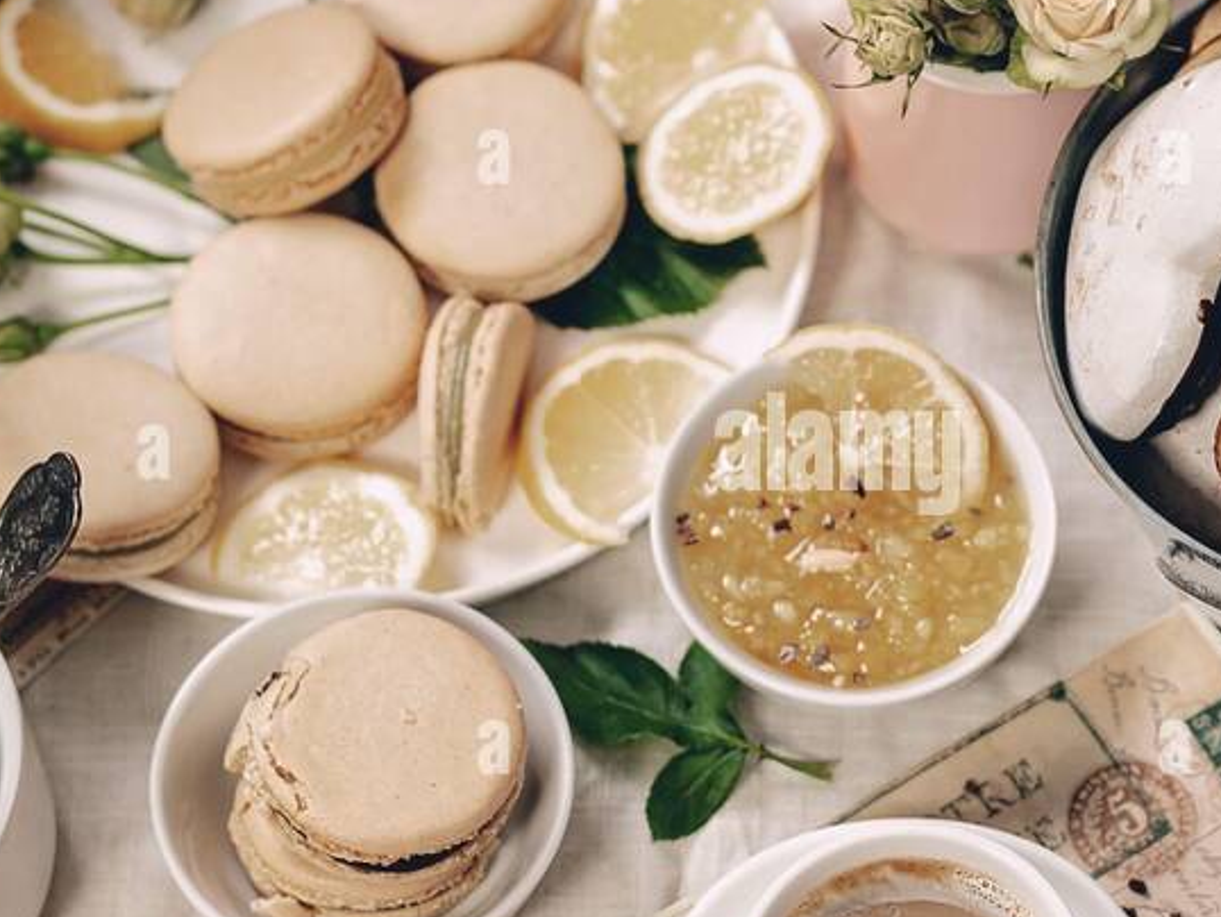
Input: How far is it from the point at (1179, 865) over to the small white bowl at pixel (212, 788) (meters)?
Output: 0.257
Input: I'd like the distance from the camera to the small white bowl at pixel (212, 788). (in meters)
Output: 0.824
Input: How far is the white plate at pixel (178, 221) from the point at (575, 847) (meters)?
Output: 0.213
Input: Work out how far the white plate at pixel (178, 221) is from the camera's viewpoint. (in meters)
Output: 0.886
Input: Out of the point at (575, 847) and the point at (1206, 132), which one is the farther away?
Output: point at (575, 847)
Input: Let me know the depth of the point at (1179, 865). (in meters)
Output: 0.838
